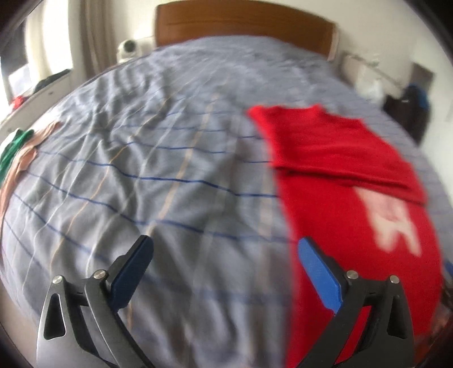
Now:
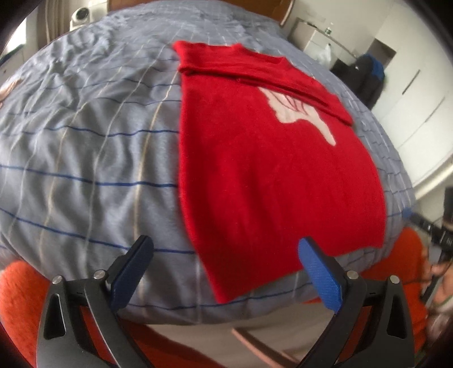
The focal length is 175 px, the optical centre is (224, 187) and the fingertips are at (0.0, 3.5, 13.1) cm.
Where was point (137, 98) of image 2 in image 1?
[226, 224]
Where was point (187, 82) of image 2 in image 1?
[286, 195]
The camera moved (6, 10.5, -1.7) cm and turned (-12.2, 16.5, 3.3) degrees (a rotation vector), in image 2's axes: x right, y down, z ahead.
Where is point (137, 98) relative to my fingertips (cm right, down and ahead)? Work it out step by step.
Match in image 1: (226, 224)
Lens distortion: too large to triangulate
Depth by eye ≈ 16.2 cm
Right of the camera ≈ -10.0 cm
Down from the camera ≈ -10.2 cm
From the fingertips = (right, down, depth) - fingertips = (-10.0, -10.2, 16.2) - (0.0, 3.5, 13.1) = (-10.0, -13.7, 3.1) cm
Would the fingertips close on that exact spot? no
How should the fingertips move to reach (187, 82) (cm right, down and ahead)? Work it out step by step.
Match in image 1: (286, 195)
Lens distortion: too large to triangulate
Depth by eye ≈ 19.0 cm
Right of the camera ≈ -4.8 cm
Down from the camera ≈ -13.4 cm
From the fingertips = (right, down, depth) - fingertips = (-4.8, -13.4, 19.0) - (0.0, 3.5, 13.1) = (-4.8, -16.9, 5.9) cm
Would the fingertips close on that exact spot? no
